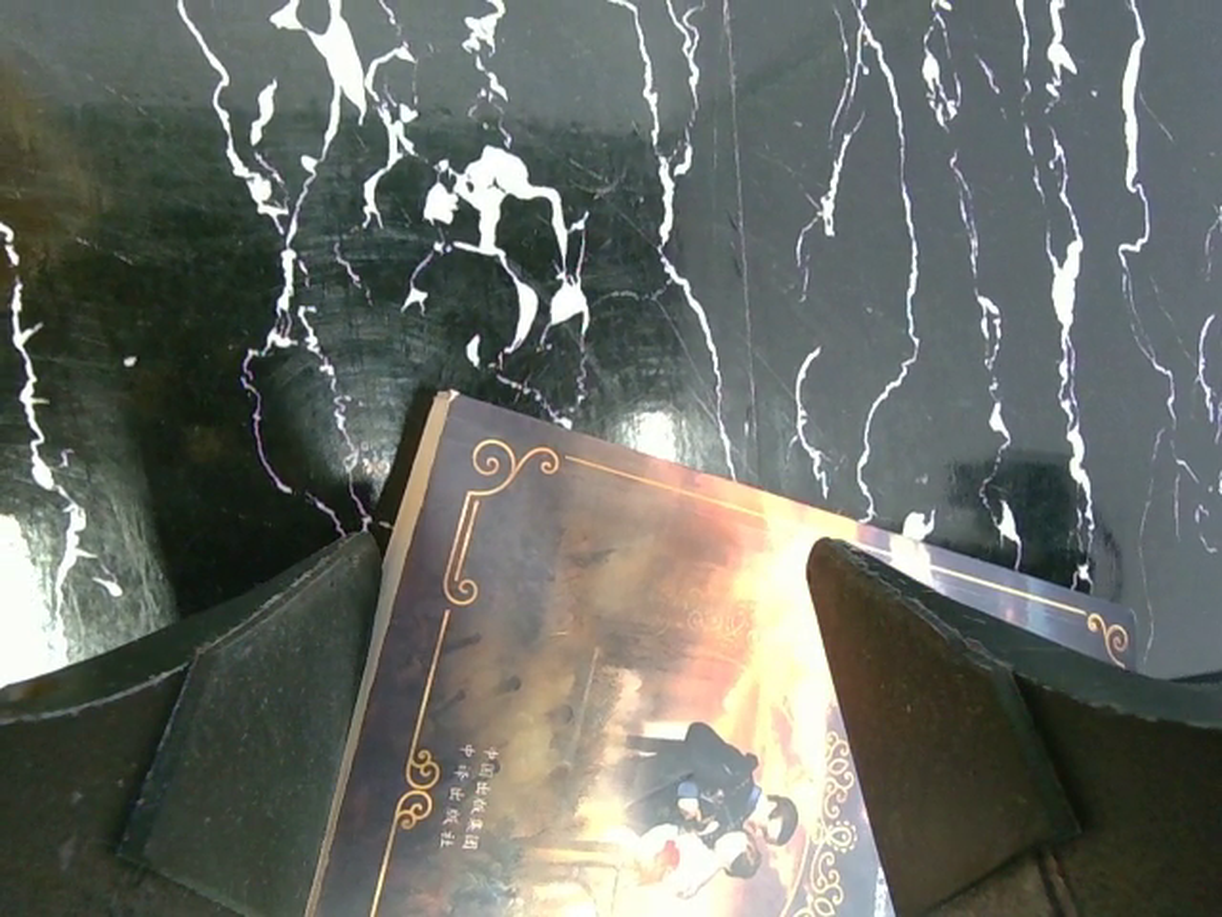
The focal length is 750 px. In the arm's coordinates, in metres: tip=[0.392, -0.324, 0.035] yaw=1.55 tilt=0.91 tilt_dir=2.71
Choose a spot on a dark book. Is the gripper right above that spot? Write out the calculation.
Dark book: pixel (600, 734)
Where the gripper would land: (604, 562)
Error right in the image ≈ -0.002 m
Error up in the image ≈ -0.034 m
Image right, in the arm's axes = (cos(yaw), sin(yaw)) = (cos(1.55), sin(1.55)) = (0.021, 1.000)
Image up, in the arm's axes = (-sin(yaw), cos(yaw)) = (-1.000, 0.021)
Move = error right × image right + error up × image up = -0.002 × (0.021, 1.000) + (-0.034) × (-1.000, 0.021) = (0.034, -0.003) m
New position = tip + move = (0.392, -0.324) + (0.034, -0.003) = (0.426, -0.327) m
Length of the move = √(0.034² + (-0.003)²) = 0.034 m
Lined up (within 0.02 m)? 0.034 ≥ 0.02, so no
